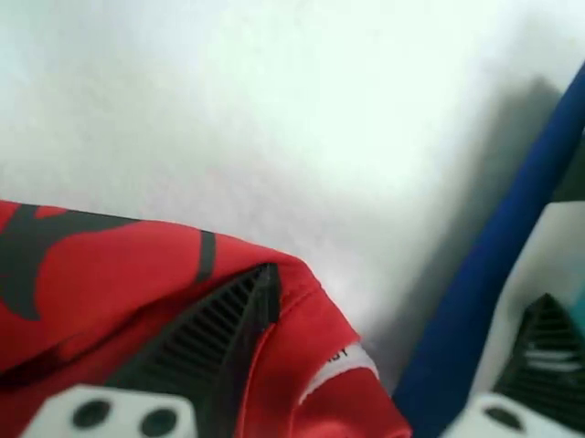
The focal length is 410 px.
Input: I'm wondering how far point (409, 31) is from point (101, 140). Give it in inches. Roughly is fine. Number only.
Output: 4
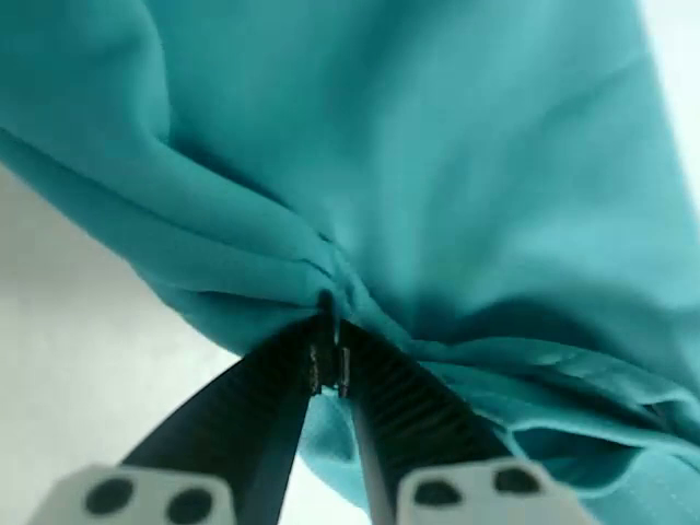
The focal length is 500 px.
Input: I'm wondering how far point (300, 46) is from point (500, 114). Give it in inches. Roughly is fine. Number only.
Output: 2
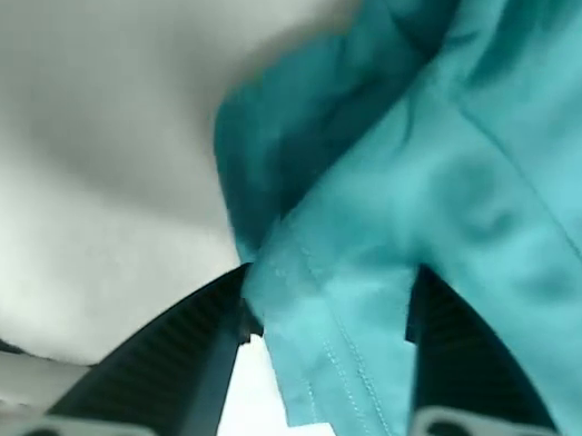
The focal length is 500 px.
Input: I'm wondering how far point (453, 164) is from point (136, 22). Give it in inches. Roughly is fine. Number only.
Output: 3
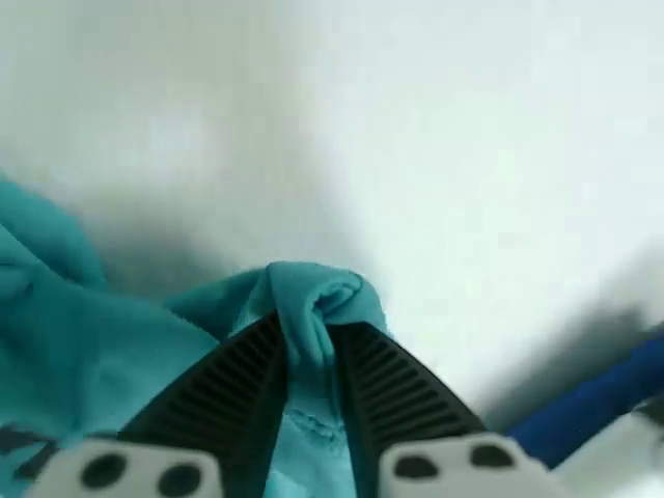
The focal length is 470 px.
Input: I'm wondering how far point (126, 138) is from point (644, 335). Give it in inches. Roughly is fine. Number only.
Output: 10
